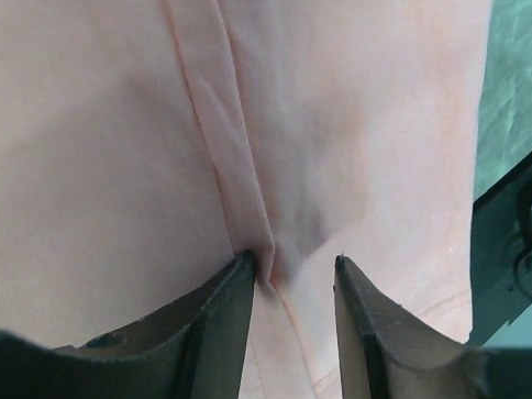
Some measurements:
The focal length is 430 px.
Prompt: sideways offset the pink cloth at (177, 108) vs gripper
1. 3.0 centimetres right
2. 3.0 centimetres left
Response: 2. 3.0 centimetres left

Prompt: remaining fingertip advance to the pink cloth?
Response: 1.5 centimetres

